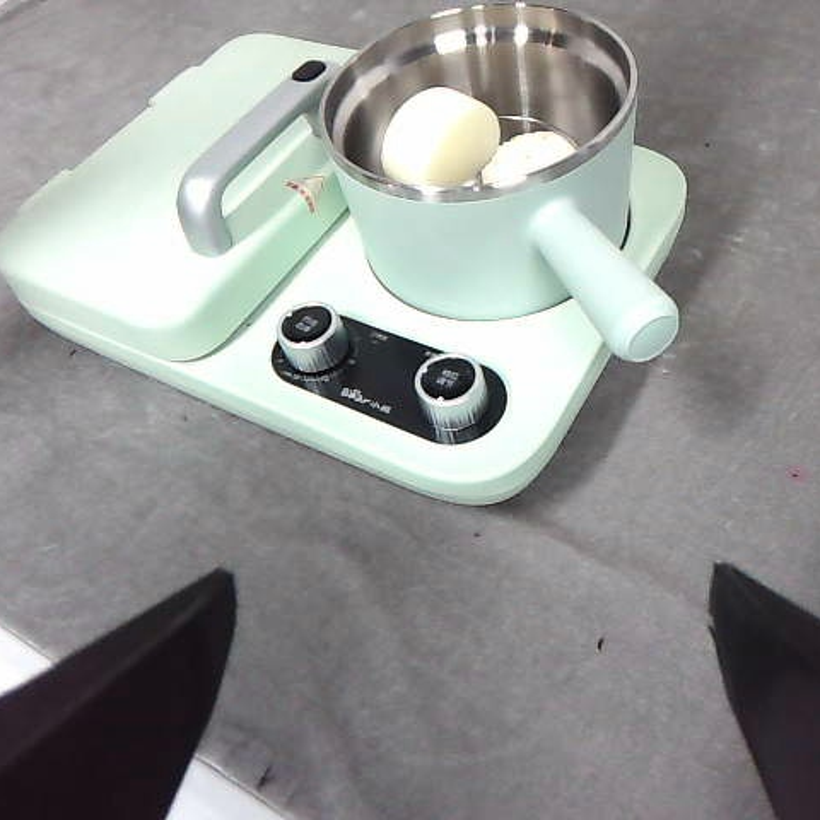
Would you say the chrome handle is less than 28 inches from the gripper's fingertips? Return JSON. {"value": true}
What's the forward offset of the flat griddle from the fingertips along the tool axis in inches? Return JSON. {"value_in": 13.3}
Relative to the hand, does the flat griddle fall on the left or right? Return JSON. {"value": "left"}
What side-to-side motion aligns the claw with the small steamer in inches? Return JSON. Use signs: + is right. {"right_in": -0.1}
